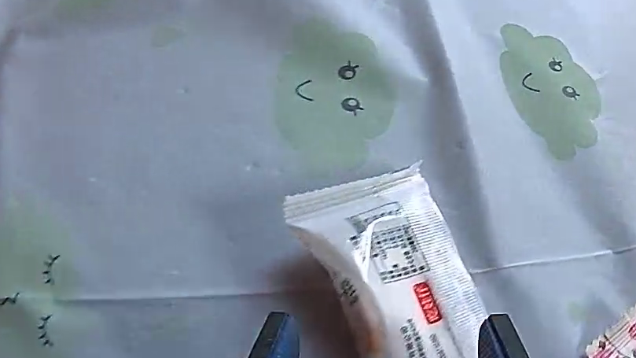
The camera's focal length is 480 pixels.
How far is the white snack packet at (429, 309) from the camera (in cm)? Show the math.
Real size ≈ 3.9 cm
Edge pixels: (355, 338), (477, 292)
Size in the image = √((477 - 355)² + (338 - 292)²) = 130 px
Distance = focal length · real size / size in the image = 480 · 3.9 / 130 = 14.4 cm
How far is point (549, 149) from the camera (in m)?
0.180
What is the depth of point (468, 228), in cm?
16.1
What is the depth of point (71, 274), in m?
0.134
